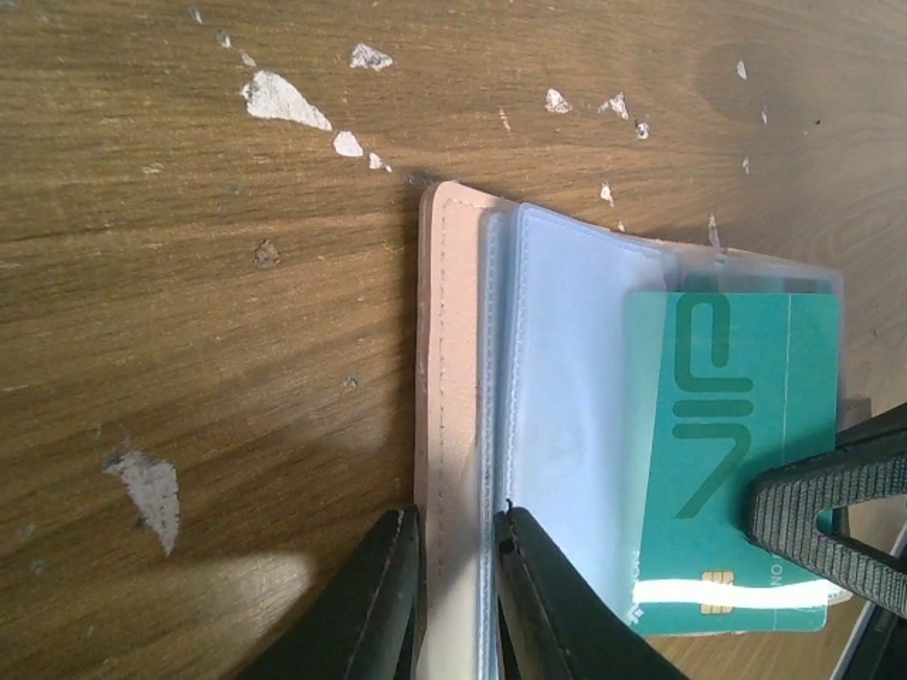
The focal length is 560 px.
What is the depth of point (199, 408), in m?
0.08
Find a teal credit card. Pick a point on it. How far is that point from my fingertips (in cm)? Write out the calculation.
Where the fingertips would meet: at (455, 545), depth ≈ 9.5 cm
Teal credit card: at (747, 376), depth ≈ 13.3 cm
Ahead = object depth - fingertip depth = 13.3 - 9.5 = 3.8 cm
Right of the fingertips ≈ 7.1 cm
Down from the fingertips ≈ -2.7 cm
Distance = sqrt(ahead^2 + right^2 + down^2) = sqrt(3.8^2 + 7.1^2 + (-2.7)^2) = 8.5 cm
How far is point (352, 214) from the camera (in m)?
0.09
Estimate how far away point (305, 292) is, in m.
0.09
